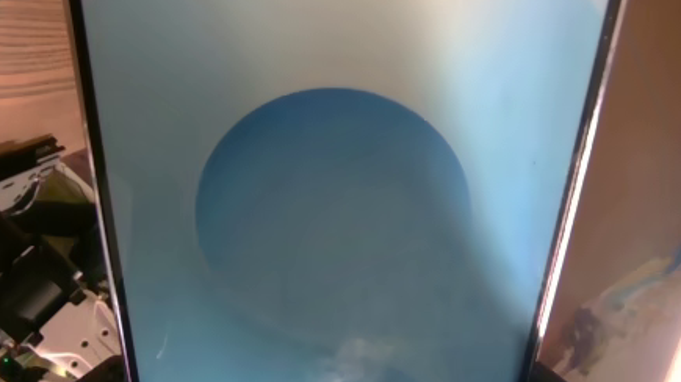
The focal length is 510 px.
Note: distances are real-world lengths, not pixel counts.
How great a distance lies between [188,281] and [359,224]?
0.092 ft

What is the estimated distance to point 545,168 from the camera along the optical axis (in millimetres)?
73

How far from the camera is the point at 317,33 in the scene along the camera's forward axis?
0.07 metres

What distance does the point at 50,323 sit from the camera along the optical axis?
428 millimetres

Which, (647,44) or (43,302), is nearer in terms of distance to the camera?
(43,302)

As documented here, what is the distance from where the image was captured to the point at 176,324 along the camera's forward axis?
0.265 feet

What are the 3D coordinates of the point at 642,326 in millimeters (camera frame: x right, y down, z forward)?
(1270, 571, 2145)

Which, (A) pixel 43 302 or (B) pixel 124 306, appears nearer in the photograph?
(B) pixel 124 306

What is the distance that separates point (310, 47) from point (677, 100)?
0.89 meters

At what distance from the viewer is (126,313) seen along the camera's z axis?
0.08 m

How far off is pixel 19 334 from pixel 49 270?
59 mm

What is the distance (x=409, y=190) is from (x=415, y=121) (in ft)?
0.03

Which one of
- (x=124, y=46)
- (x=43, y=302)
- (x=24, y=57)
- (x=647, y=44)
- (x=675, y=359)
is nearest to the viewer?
(x=124, y=46)

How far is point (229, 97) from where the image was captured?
0.231ft

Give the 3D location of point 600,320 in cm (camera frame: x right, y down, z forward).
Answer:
(123.8, 61.7, 243.1)

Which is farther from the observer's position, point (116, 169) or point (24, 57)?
point (24, 57)

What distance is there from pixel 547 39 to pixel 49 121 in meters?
0.57

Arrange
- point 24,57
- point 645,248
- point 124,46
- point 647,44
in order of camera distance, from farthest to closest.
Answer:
point 645,248, point 647,44, point 24,57, point 124,46

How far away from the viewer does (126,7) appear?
2.60 inches

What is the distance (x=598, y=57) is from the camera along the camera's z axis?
0.07m

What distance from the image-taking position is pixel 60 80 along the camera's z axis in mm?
476

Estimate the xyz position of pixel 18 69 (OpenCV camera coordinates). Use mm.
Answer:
(-263, -99, 404)
